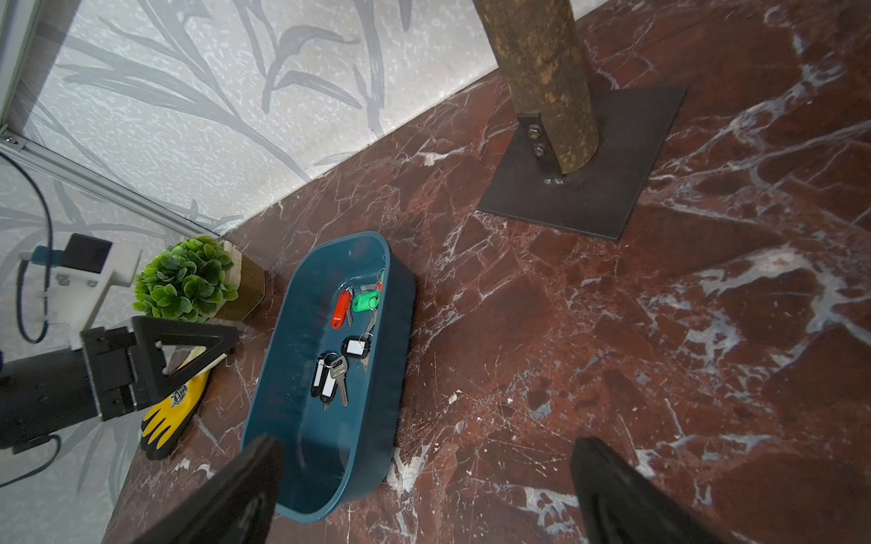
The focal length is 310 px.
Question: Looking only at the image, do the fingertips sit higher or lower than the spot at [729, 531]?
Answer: higher

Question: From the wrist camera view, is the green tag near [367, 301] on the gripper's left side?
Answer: yes

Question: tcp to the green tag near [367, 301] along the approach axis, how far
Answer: 10.4 in

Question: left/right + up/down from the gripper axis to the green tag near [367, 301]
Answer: left 3.0 in; down 4.4 in

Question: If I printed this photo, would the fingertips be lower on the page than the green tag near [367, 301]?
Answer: yes

